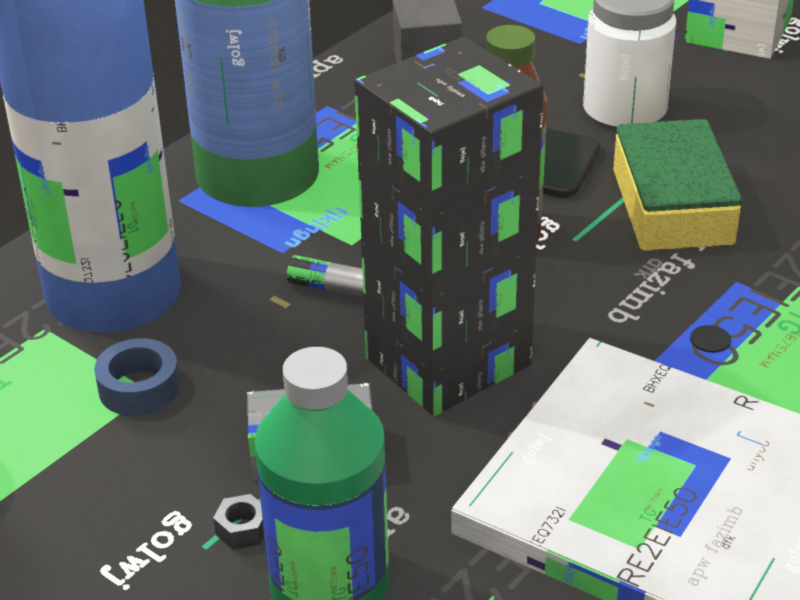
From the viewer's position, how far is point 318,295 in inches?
40.46

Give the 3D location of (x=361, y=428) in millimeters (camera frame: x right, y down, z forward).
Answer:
(-18, 61, 760)

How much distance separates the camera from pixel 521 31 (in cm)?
99.0

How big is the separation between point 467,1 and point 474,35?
0.058 meters

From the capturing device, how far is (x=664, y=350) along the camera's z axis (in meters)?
0.979

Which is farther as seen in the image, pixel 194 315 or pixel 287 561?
pixel 194 315

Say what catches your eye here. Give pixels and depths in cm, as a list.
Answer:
- box [448, 220]: 85.4 cm
- coin [710, 338]: 98.4 cm

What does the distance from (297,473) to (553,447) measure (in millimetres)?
190

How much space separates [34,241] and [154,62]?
1881 millimetres

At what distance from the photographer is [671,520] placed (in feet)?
2.765

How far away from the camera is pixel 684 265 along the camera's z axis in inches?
41.16

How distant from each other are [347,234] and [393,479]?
235 millimetres

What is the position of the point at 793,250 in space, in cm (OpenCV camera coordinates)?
(26.1, -3.3, 105.6)

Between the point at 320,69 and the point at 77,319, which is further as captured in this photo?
the point at 320,69

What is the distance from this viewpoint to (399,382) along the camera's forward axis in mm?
954

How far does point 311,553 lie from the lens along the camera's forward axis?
2.566 ft

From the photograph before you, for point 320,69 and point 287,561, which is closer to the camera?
point 287,561

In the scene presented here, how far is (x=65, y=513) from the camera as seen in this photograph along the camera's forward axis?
2.889ft
